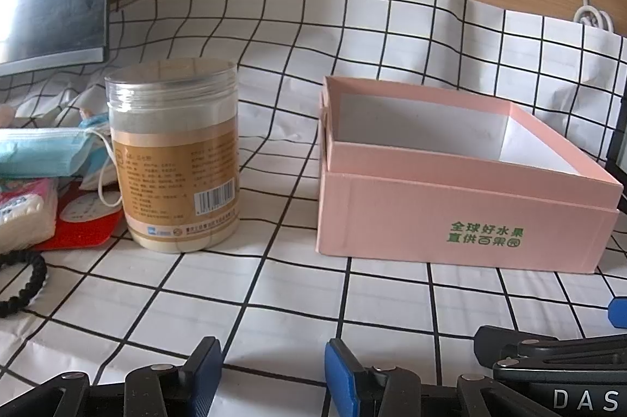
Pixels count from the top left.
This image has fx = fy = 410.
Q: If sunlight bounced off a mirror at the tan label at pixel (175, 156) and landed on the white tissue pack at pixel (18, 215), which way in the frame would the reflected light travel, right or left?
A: left
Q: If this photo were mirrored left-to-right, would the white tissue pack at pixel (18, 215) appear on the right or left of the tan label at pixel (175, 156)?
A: right
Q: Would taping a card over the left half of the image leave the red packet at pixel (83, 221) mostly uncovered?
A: no
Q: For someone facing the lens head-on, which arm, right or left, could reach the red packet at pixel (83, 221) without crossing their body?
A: right
